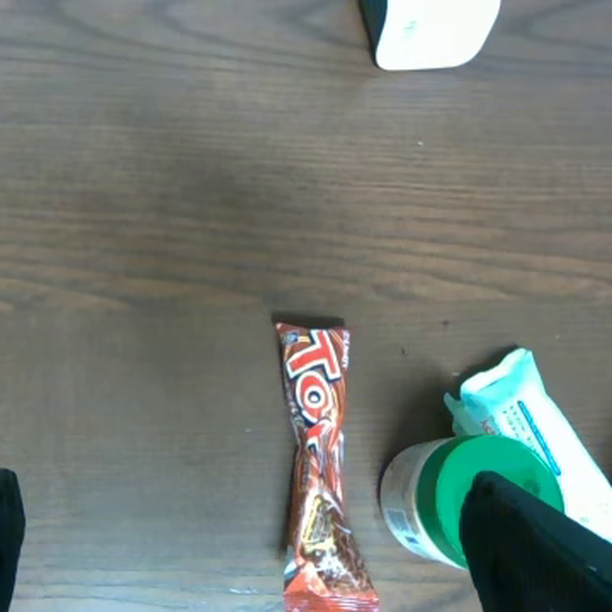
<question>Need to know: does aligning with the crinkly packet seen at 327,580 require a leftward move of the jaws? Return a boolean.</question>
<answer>False</answer>
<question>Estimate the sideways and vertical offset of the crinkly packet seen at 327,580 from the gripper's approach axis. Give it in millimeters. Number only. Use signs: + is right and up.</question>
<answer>(47, -187)</answer>
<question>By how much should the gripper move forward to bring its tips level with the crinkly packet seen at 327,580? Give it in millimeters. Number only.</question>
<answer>128</answer>
